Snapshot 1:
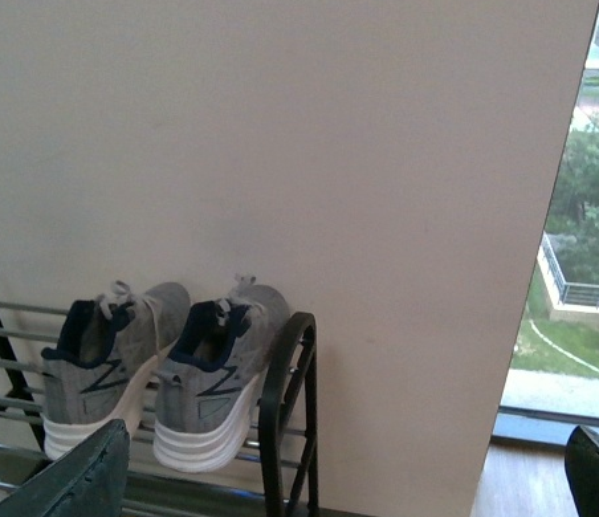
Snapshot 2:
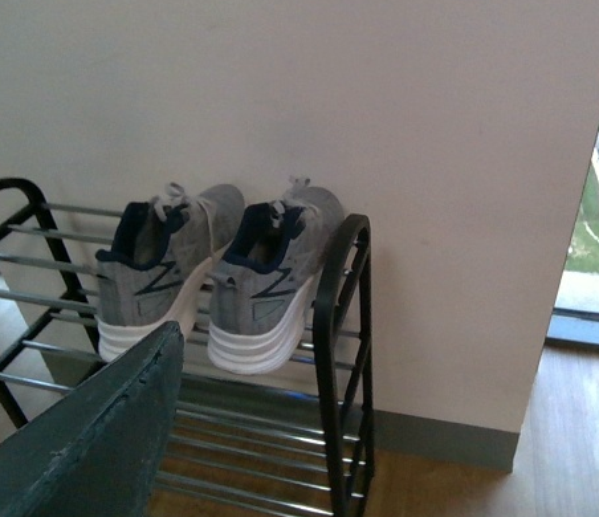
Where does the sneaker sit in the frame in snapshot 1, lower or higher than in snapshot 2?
lower
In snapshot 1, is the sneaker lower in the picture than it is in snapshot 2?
yes
